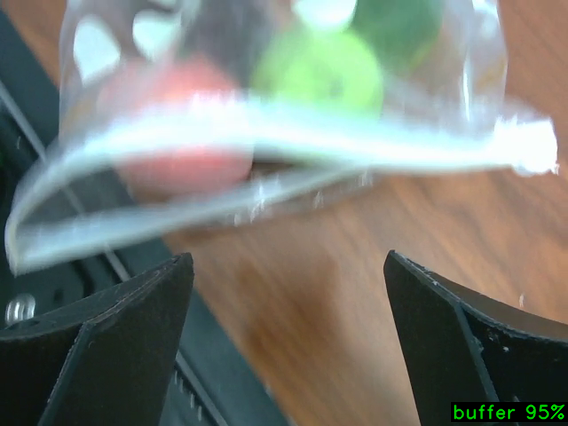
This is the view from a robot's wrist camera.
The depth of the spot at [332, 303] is 209 mm.
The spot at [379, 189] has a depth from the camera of 218 mm.
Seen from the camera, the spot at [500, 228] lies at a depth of 217 mm.
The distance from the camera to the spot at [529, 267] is 215 mm.
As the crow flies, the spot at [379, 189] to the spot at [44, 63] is 229 mm.
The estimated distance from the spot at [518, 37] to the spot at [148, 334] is 282 mm.
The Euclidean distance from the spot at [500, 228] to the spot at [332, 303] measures 116 mm.
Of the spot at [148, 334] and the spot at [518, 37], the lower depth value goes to the spot at [148, 334].
